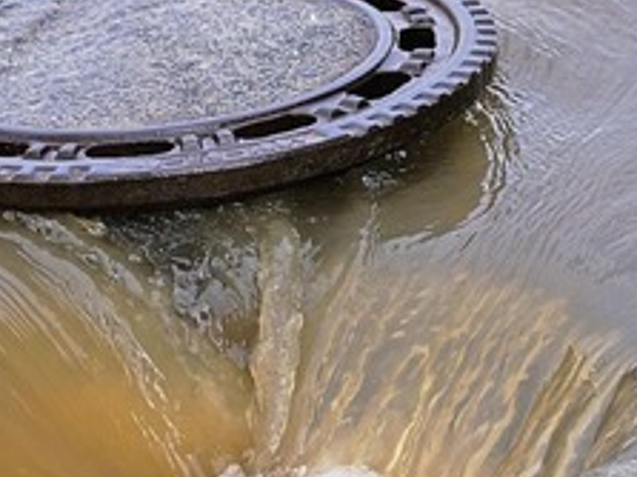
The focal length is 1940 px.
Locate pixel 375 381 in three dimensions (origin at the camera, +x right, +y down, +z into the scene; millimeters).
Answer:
(101, 252, 3435)

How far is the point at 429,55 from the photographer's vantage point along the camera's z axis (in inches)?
165

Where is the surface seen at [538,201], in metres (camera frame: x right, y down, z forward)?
(0.43, -0.07, 3.80)

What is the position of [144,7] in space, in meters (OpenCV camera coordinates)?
(-0.39, -0.52, 4.46)

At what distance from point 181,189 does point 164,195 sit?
0.03 metres

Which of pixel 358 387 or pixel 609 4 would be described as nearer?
pixel 358 387

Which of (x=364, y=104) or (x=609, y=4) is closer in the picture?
(x=364, y=104)

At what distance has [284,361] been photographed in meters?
3.52

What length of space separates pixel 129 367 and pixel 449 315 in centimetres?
58

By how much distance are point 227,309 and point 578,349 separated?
0.68 metres

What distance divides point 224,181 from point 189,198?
0.24ft

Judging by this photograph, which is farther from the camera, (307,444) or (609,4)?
(609,4)

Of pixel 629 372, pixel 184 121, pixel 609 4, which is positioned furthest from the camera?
pixel 609 4

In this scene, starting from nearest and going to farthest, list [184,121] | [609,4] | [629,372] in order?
[629,372]
[184,121]
[609,4]

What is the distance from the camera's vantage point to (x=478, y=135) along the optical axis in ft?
13.4

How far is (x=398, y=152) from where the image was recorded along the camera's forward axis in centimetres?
395

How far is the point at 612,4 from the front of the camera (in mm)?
4753

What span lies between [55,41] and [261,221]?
0.87m

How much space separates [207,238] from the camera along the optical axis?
369cm

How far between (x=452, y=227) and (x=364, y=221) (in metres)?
0.17

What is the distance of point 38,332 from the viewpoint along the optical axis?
137 inches

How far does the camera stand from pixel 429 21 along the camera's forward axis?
438 centimetres

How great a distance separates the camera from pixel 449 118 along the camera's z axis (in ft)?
13.3
